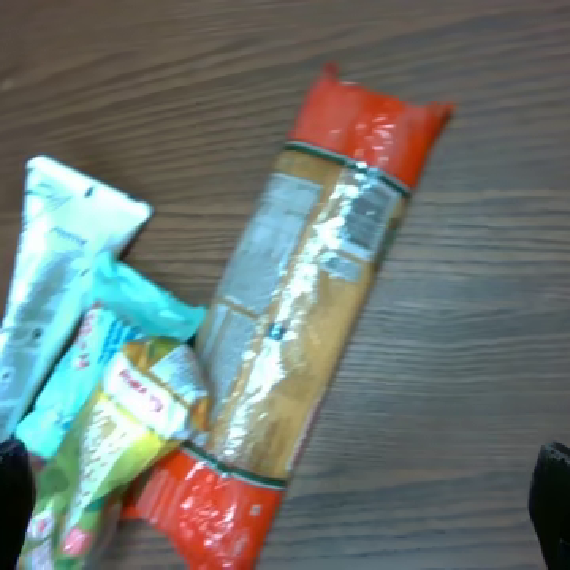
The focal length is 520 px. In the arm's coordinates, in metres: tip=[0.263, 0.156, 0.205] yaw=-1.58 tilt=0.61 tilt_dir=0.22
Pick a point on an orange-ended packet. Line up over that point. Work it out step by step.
Orange-ended packet: pixel (296, 282)
Where the gripper would land: (339, 400)
Gap right in the image ~ -0.021 m
Gap up in the image ~ 0.066 m
Image right, in the arm's axes = (cos(yaw), sin(yaw)) = (cos(-1.58), sin(-1.58)) = (-0.009, -1.000)
Image up, in the arm's axes = (-sin(yaw), cos(yaw)) = (1.000, -0.009)
Move = gap right * image right + gap up * image up = -0.021 * (-0.009, -1.000) + 0.066 * (1.000, -0.009) = (0.066, 0.020) m
New position = tip + move = (0.263, 0.156) + (0.066, 0.020) = (0.329, 0.176) m
Length of the move = sqrt(0.066**2 + 0.020**2) = 0.069 m
Lined up already (within 0.02 m)? 0.069 >= 0.02, so no
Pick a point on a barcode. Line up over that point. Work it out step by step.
Barcode: pixel (368, 212)
Where the gripper would land: (339, 400)
Gap right in the image ~ 0.019 m
Gap up in the image ~ 0.104 m
Image right, in the arm's axes = (cos(yaw), sin(yaw)) = (cos(-1.58), sin(-1.58)) = (-0.009, -1.000)
Image up, in the arm's axes = (-sin(yaw), cos(yaw)) = (1.000, -0.009)
Move = gap right * image right + gap up * image up = 0.019 * (-0.009, -1.000) + 0.104 * (1.000, -0.009) = (0.104, -0.020) m
New position = tip + move = (0.263, 0.156) + (0.104, -0.020) = (0.367, 0.136) m
Length of the move = sqrt(0.104**2 + (-0.020)**2) = 0.106 m
Lined up already (within 0.02 m)? 0.106 >= 0.02, so no
